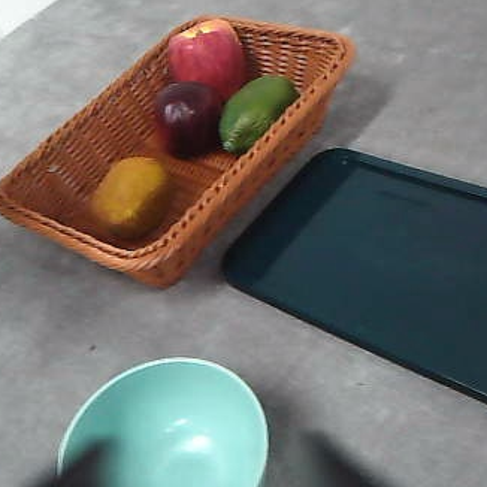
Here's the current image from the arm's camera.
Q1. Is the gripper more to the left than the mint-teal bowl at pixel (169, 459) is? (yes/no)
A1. No

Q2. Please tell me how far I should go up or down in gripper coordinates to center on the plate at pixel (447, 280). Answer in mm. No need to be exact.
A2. Down: 84 millimeters

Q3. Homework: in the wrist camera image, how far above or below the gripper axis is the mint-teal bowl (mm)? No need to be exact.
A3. Down: 174 millimeters

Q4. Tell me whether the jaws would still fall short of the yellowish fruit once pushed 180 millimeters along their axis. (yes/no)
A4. Yes

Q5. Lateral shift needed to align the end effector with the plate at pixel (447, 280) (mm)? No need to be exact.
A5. Right: 164 millimeters

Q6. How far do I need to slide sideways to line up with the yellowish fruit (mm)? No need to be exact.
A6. Left: 55 millimeters

